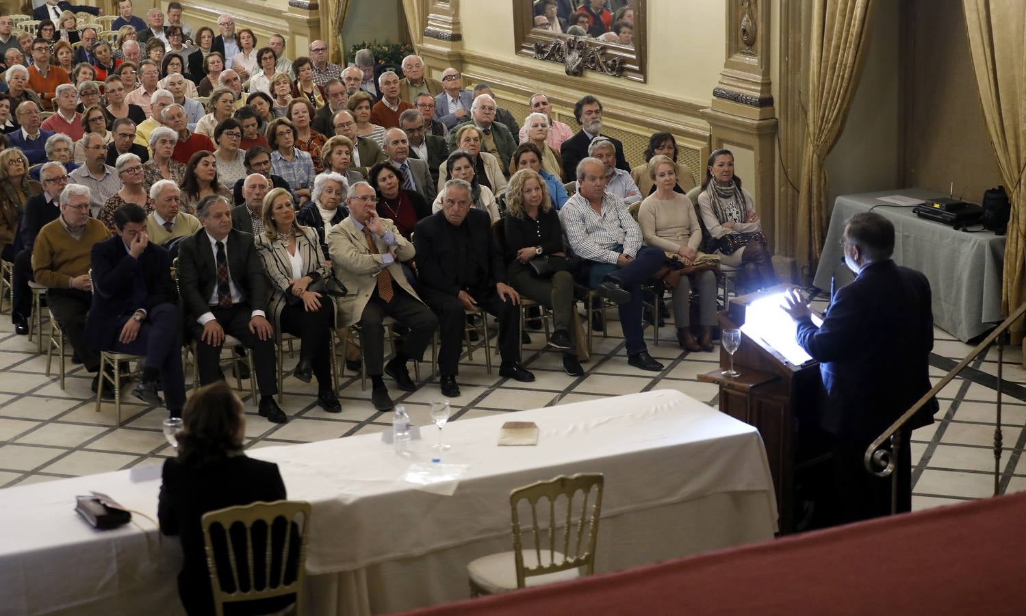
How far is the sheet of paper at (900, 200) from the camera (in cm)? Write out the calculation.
Edges: (876, 198), (924, 200)
Physical size ≈ 33.2 cm
Size in the image = √((924 − 876)² + (200 − 198)²) = 48 px
Focal length ≈ 1170 px
Distance from the camera = focal length × physical size ÷ size in the image = 1170 × 33.2 ÷ 48 = 809.2 cm
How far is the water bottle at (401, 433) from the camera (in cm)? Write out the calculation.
Edges: (401, 406), (402, 455)
Physical size ≈ 17.7 cm
Size in the image = √((402 − 401)² + (455 − 406)²) = 49 px
Distance from the camera = focal length × physical size ÷ size in the image = 1170 × 17.7 ÷ 49 = 422.6 cm
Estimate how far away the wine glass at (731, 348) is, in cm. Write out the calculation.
Edges: (731, 328), (731, 377)
Physical size ≈ 18.8 cm
Size in the image = 377 − 328 = 49 px
Distance from the camera = focal length × physical size ÷ size in the image = 1170 × 18.8 ÷ 49 = 448.9 cm
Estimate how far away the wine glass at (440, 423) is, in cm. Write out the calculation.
Edges: (440, 400), (440, 451)
Physical size ≈ 18.3 cm
Size in the image = 451 − 400 = 51 px
Distance from the camera = focal length × physical size ÷ size in the image = 1170 × 18.3 ÷ 51 = 419.8 cm
